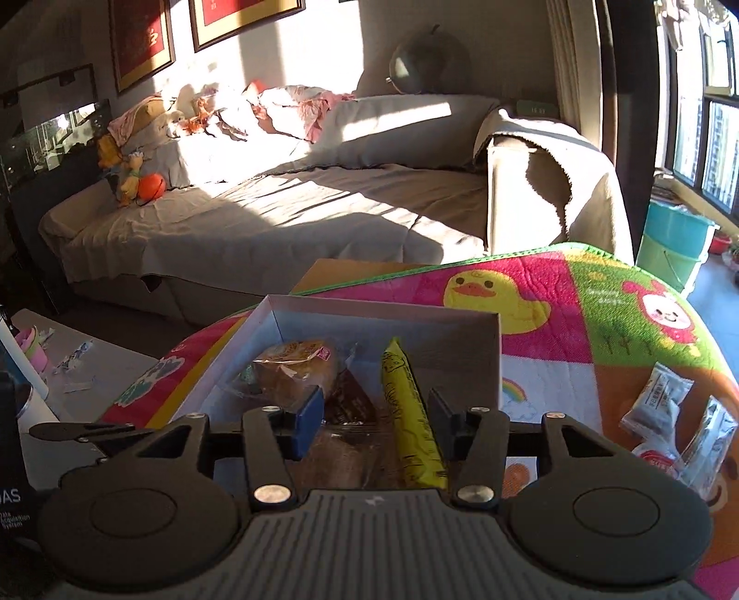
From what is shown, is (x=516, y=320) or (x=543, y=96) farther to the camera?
(x=543, y=96)

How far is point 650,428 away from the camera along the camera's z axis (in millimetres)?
190

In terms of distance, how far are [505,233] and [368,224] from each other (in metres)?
0.317

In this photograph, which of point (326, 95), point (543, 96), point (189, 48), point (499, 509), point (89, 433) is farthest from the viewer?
point (189, 48)

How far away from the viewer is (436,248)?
0.711 metres

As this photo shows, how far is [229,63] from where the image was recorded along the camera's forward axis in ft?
4.452

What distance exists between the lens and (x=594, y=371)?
0.268 m

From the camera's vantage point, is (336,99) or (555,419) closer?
(555,419)

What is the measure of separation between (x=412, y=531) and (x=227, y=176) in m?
1.763

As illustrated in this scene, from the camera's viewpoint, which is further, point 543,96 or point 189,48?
point 189,48

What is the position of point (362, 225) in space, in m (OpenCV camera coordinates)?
(-0.027, -0.201, 0.795)

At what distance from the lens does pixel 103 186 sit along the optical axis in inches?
63.47

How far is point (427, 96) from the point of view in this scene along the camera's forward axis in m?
1.090

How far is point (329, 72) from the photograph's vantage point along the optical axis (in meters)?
1.287

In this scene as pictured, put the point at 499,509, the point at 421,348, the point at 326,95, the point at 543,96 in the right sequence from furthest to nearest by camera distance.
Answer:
the point at 326,95, the point at 543,96, the point at 421,348, the point at 499,509

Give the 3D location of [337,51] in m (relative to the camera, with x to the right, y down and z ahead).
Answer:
(-0.163, -1.163, 1.214)

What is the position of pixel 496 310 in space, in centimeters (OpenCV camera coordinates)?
(13.3, -0.1, 35.9)

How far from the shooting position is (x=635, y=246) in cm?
103.4

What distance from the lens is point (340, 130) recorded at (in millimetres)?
1215

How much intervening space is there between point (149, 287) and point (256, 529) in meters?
1.330

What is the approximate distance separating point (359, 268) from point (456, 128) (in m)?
0.897

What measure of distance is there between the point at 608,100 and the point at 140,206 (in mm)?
1976

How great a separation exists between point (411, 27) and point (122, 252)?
59.63 inches
